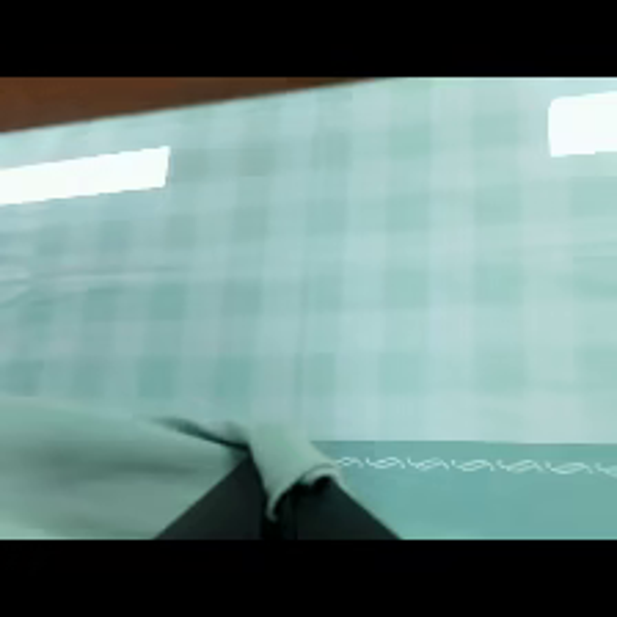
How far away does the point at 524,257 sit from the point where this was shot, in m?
Its depth is about 0.554 metres.
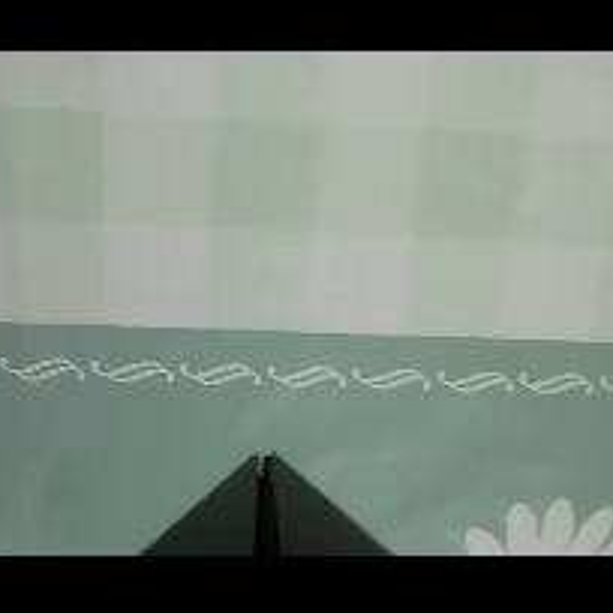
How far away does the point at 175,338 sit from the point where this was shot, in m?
Its depth is about 0.277 metres.
